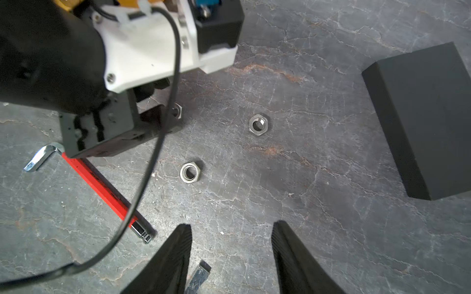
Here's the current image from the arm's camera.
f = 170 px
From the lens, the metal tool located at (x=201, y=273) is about 18.7cm away.
